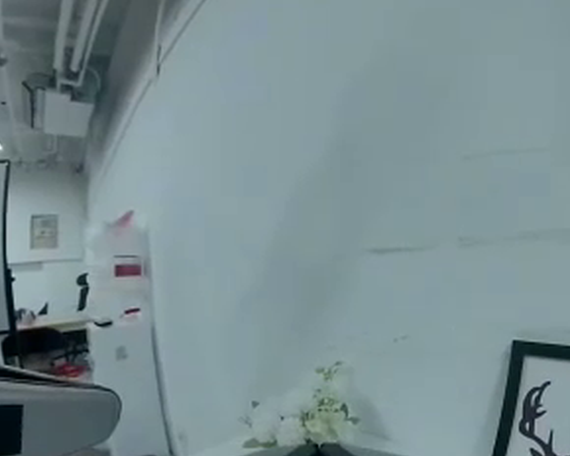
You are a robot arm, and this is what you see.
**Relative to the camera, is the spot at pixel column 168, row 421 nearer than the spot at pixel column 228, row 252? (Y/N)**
N

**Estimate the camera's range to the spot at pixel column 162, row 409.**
It's about 130.2 centimetres away.

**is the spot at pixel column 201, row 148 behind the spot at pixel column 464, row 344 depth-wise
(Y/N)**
Y

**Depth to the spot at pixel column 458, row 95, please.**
It's roughly 37.2 centimetres from the lens.

